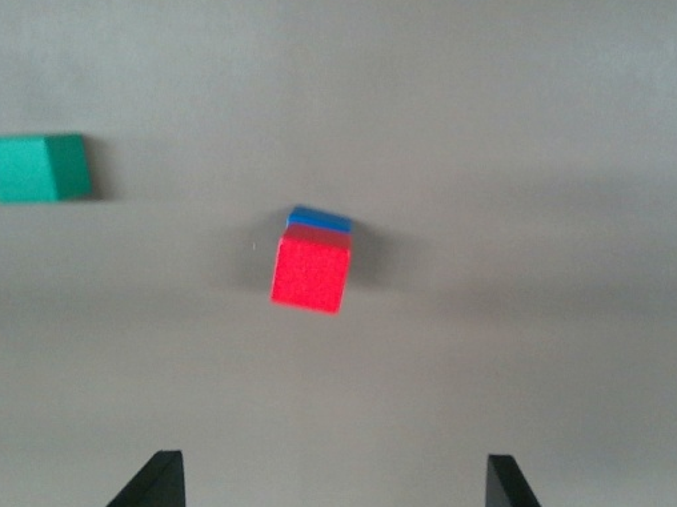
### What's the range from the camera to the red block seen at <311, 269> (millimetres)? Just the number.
362

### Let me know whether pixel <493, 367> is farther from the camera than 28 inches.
No

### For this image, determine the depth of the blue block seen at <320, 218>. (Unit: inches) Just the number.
16.6

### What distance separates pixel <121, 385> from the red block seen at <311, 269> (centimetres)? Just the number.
26.6

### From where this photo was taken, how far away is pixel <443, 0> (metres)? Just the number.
0.395

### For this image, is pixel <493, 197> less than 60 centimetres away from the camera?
Yes

